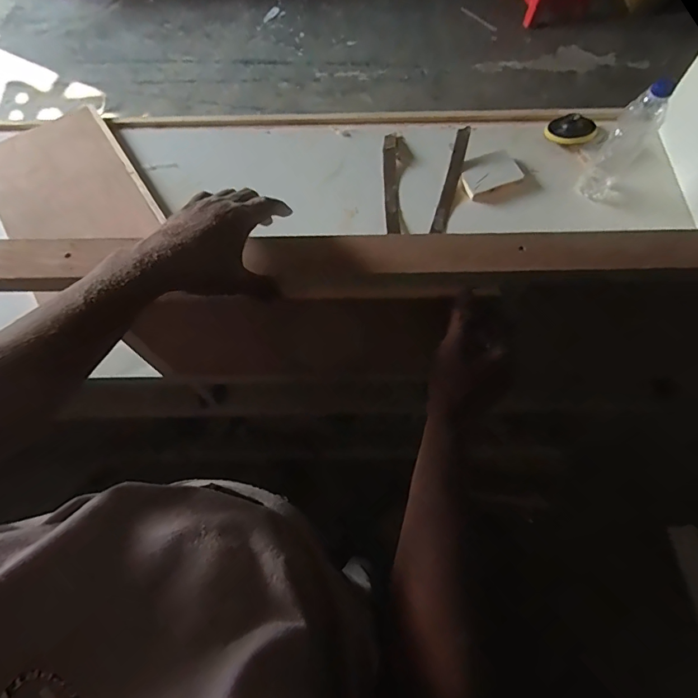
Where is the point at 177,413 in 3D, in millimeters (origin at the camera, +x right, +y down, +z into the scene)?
(-345, 128, 898)

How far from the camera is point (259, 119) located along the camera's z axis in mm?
965

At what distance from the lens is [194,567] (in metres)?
0.29

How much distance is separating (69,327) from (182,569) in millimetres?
202

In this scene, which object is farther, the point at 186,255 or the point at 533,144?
the point at 533,144

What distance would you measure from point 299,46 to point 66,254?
2.51 meters

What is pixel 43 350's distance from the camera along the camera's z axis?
345 millimetres

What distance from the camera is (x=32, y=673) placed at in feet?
0.61

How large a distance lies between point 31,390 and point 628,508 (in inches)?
84.59

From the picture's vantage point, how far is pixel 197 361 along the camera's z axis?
2.443ft

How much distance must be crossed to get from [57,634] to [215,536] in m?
0.12

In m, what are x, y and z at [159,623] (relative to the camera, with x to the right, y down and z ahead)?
(-0.105, 0.152, 0.248)

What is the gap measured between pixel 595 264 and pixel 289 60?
2.55 metres

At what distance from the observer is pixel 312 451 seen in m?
1.32

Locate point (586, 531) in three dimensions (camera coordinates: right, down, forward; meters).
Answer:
(1.008, 0.776, 1.901)

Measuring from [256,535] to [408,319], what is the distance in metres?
0.55

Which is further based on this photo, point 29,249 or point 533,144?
point 533,144

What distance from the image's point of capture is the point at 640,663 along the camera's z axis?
1355mm

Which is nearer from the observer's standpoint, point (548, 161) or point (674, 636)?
point (548, 161)

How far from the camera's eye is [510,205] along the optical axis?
2.786 ft

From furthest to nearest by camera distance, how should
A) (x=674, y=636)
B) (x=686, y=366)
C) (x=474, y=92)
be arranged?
(x=474, y=92), (x=674, y=636), (x=686, y=366)

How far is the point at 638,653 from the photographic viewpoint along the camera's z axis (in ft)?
4.51

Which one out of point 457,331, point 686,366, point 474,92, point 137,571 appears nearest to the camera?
point 137,571
